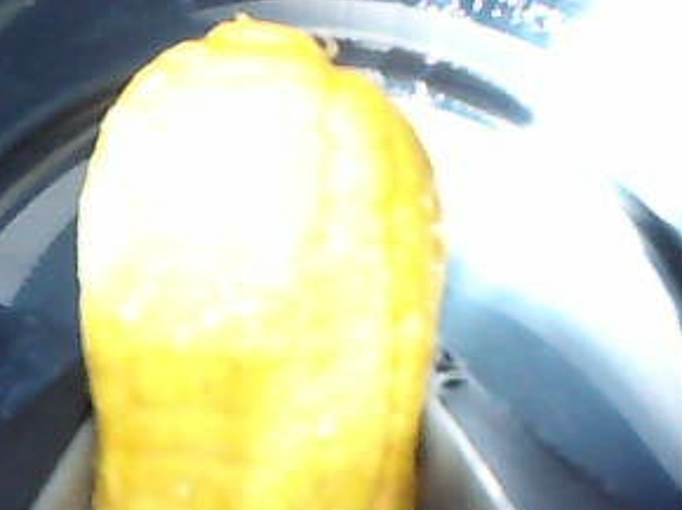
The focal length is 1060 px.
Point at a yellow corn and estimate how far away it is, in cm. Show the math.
Position in the image: (257, 358)
Edges: (88, 374), (429, 374)
Apparent size = 429 - 88 = 341 px
True size ≈ 3.4 cm
Depth = focal length × true size / apparent size = 1060 × 3.4 / 341 = 10.6 cm
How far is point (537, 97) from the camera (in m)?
0.166
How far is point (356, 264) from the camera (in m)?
0.100
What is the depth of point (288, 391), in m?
0.099
